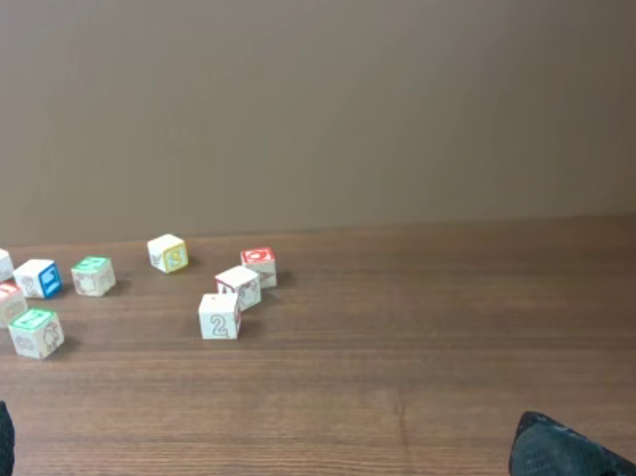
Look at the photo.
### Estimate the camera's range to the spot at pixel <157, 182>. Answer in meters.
approx. 0.596 m

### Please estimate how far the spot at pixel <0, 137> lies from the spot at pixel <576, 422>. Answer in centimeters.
approx. 62.0 cm

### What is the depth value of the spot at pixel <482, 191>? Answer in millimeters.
approx. 624 mm

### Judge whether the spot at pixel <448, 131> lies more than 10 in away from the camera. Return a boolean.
true

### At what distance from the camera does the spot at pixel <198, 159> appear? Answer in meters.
approx. 0.588 m

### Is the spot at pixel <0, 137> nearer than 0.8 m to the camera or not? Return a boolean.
true

